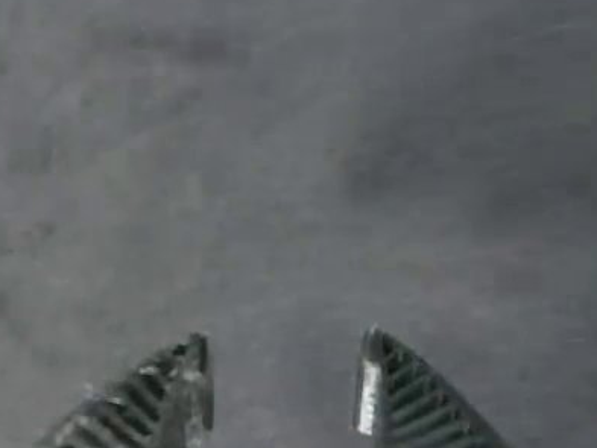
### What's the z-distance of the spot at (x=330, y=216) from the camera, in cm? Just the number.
15.3

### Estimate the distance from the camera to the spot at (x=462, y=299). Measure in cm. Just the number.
16.2

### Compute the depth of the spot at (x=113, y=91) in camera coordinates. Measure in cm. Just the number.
14.1

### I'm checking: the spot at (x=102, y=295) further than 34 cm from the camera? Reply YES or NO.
NO

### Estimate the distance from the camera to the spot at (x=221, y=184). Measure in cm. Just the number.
15.0

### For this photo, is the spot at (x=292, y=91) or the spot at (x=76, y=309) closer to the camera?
spot at (x=292, y=91)

